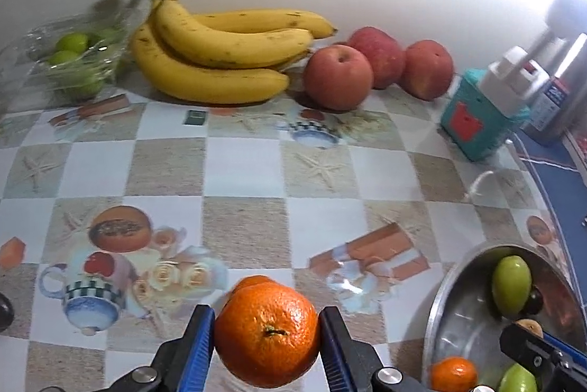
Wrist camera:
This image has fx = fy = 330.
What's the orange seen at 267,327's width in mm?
I'd estimate 36 millimeters.

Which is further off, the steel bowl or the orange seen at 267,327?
The steel bowl sits farther back.

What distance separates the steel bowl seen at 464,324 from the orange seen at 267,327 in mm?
Best guess: 212 millimeters.

